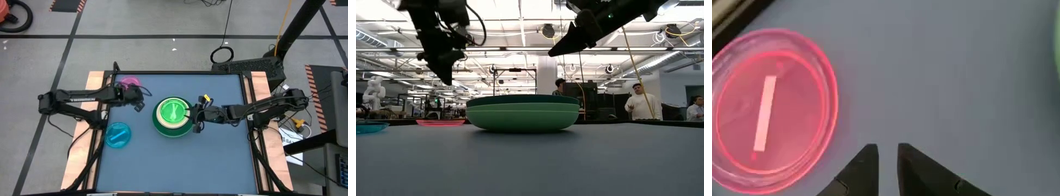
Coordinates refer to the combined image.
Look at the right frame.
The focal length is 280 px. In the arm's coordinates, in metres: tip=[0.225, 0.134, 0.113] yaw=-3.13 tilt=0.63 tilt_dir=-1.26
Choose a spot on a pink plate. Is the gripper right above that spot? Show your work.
Pink plate: at (764, 112)
Spot straight below the gripper: (904, 170)
Offset right in the image ≈ -0.134 m
Offset up in the image ≈ 0.057 m
Image right, in the arm's axes = (cos(yaw), sin(yaw)) = (cos(-3.13), sin(-3.13)) = (-1.000, -0.012)
Image up, in the arm's axes = (-sin(yaw), cos(yaw)) = (0.012, -1.000)
Move = offset right * image right + offset up * image up = -0.134 * (-1.000, -0.012) + 0.057 * (0.012, -1.000) = (0.135, -0.055) m
Goal = tip + move = (0.225, 0.134) + (0.135, -0.055) = (0.360, 0.079) m
Distance to move = sqrt(0.135^2 + (-0.055)^2) = 0.146 m
Lined up (within 0.02 m)? 0.146 >= 0.02, so no
